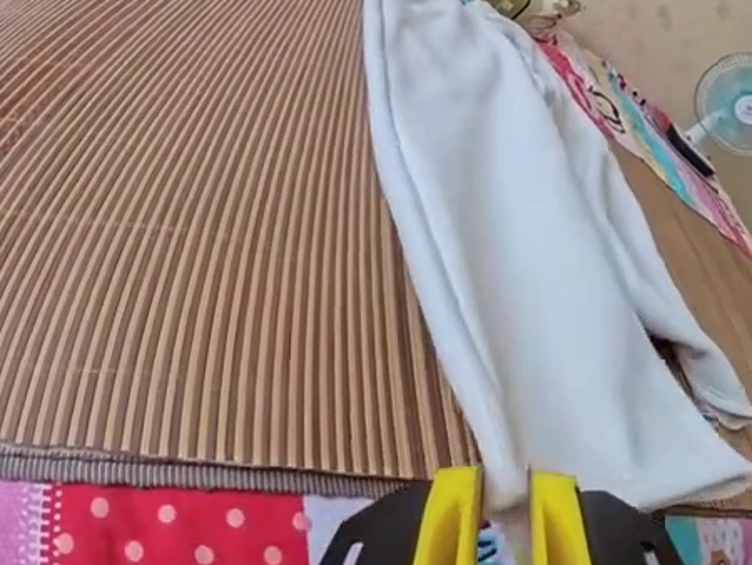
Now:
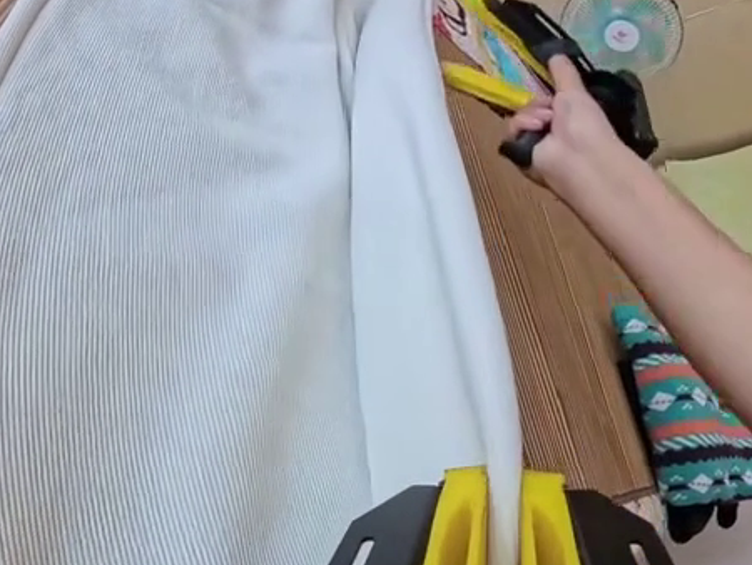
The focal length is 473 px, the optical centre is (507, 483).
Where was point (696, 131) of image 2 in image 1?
out of view
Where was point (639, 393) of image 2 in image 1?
out of view
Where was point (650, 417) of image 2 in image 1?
out of view
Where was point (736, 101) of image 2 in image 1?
out of view
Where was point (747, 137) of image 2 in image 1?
out of view
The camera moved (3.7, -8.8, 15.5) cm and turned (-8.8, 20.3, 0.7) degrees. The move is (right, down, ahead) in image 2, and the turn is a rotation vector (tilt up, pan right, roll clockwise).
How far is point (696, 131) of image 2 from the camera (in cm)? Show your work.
Same point in image 1: out of view, so can't triangulate
Depth ≈ 178.5 cm
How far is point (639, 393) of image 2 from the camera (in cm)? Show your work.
Same point in image 1: out of view, so can't triangulate
Depth ≈ 86.3 cm
